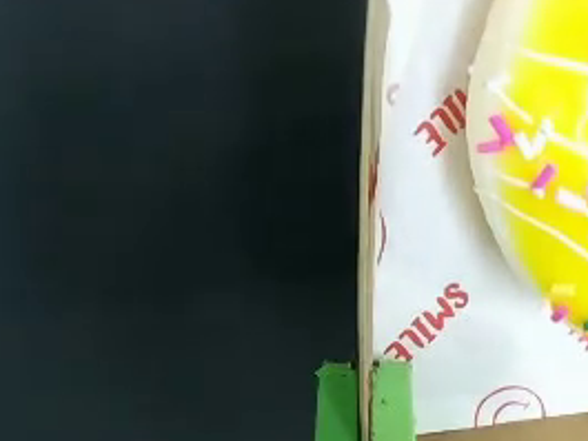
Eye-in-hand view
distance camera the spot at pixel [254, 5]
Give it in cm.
20.6 cm

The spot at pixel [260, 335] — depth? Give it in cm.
23.0 cm

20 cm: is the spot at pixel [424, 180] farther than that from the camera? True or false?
false

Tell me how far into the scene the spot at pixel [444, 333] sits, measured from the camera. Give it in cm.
14.6 cm

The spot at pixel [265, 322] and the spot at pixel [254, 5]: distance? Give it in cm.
8.9 cm

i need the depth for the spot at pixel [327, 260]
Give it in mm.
227 mm

